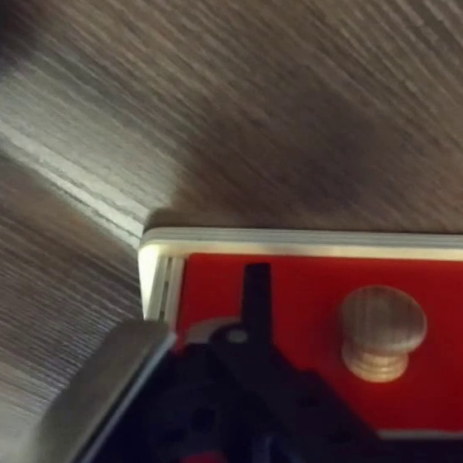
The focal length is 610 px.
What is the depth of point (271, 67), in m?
0.18
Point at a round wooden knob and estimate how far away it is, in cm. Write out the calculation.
Position in the image: (383, 327)
Endpoints: (382, 285), (382, 383)
Size in pixels = 383 - 285 = 98 px
Actual size: about 3.0 cm
Depth = focal length * actual size / size in pixels = 610 * 3.0 / 98 = 18.7 cm
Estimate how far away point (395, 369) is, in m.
0.18
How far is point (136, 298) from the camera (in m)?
0.24
